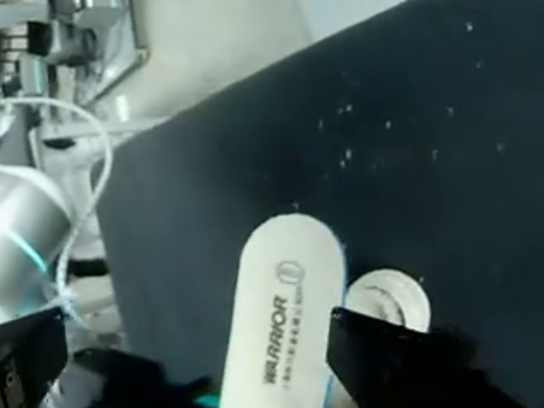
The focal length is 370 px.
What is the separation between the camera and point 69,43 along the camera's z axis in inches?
72.00

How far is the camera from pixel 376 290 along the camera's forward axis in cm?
26.1

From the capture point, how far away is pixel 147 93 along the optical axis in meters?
1.717

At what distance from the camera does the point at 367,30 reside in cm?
26.8

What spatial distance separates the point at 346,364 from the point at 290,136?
26.7 centimetres

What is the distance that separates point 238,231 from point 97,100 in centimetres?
211.0

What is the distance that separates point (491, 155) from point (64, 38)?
91.90 inches

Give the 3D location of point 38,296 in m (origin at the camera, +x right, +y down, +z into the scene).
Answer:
(-0.230, 0.099, 0.304)

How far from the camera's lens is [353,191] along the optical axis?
0.308 metres

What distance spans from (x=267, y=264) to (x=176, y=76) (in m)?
1.546

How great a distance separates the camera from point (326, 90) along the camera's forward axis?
30.6 cm

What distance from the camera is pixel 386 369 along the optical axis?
7.5cm

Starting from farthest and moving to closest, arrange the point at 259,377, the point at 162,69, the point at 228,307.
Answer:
the point at 162,69
the point at 228,307
the point at 259,377

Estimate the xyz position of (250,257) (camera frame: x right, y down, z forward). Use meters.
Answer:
(-0.011, 0.029, 0.201)

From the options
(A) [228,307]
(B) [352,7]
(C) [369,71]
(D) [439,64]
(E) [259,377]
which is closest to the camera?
(E) [259,377]

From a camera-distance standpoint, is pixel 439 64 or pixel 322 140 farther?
pixel 322 140

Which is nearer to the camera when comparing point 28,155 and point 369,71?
point 369,71

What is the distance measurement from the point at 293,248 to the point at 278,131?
0.609 feet

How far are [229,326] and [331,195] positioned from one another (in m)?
0.230

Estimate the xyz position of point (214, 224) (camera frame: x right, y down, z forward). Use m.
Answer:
(-0.068, 0.025, 0.432)

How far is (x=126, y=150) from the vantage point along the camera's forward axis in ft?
1.787

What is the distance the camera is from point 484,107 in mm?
223

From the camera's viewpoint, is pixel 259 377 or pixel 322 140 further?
pixel 322 140
